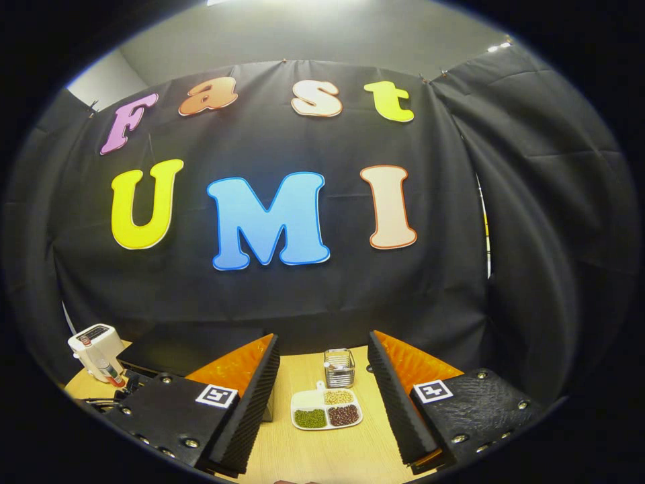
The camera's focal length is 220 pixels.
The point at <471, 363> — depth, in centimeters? 59.6 centimeters
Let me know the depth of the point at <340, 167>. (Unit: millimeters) 693 millimeters
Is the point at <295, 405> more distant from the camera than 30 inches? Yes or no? No
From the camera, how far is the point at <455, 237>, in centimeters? 71.8 centimeters
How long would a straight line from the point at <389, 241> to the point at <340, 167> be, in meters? 0.327 meters
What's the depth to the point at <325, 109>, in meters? 0.707 meters
